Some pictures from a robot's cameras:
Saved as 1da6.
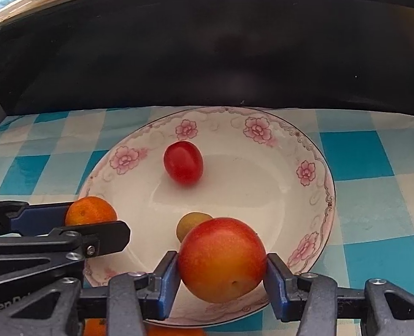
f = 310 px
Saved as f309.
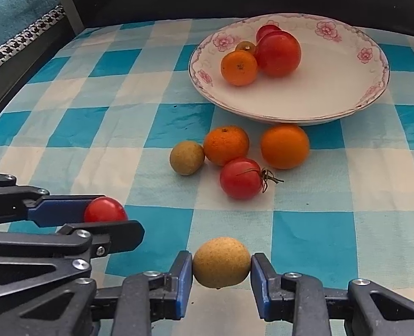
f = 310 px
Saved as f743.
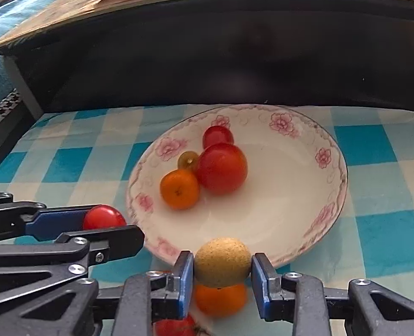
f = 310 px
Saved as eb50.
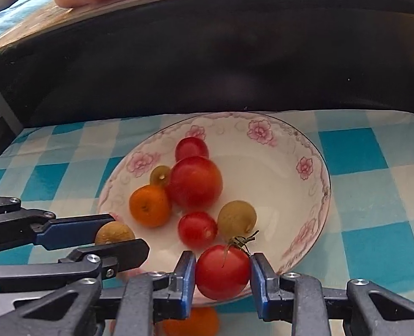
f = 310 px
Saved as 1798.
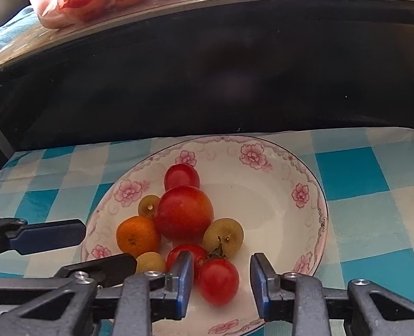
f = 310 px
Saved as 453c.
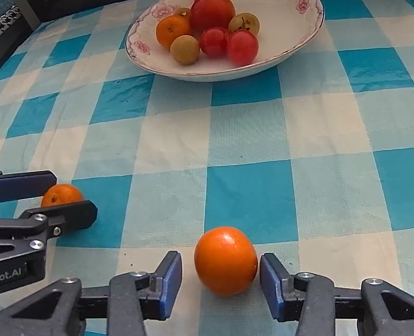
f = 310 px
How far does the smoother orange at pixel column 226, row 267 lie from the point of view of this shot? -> The smoother orange at pixel column 226, row 267 has a depth from the camera of 128 millimetres.
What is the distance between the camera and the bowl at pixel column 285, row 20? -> The camera is separated from the bowl at pixel column 285, row 20 by 270 millimetres.
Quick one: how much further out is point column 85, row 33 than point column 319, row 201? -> The front-to-back separation from point column 319, row 201 back to point column 85, row 33 is 190 millimetres.
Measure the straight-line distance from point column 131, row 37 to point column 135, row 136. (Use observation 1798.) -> From point column 131, row 37 to point column 135, row 136 it is 126 millimetres.
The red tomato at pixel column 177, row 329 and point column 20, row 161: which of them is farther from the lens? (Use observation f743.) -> Seen from the camera, of the red tomato at pixel column 177, row 329 and point column 20, row 161 the further one is point column 20, row 161.
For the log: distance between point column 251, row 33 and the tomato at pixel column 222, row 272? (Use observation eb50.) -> The 3D distance between point column 251, row 33 and the tomato at pixel column 222, row 272 comes to 215 millimetres.
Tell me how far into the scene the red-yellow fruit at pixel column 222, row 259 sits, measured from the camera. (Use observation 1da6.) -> The camera is separated from the red-yellow fruit at pixel column 222, row 259 by 117 millimetres.
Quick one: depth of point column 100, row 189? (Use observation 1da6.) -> Point column 100, row 189 sits 235 millimetres from the camera.
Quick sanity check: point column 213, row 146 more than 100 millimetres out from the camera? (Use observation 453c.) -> Yes
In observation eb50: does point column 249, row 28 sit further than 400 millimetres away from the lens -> No
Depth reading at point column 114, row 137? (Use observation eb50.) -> The camera is separated from point column 114, row 137 by 357 millimetres.
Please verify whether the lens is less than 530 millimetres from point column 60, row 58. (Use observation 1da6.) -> Yes
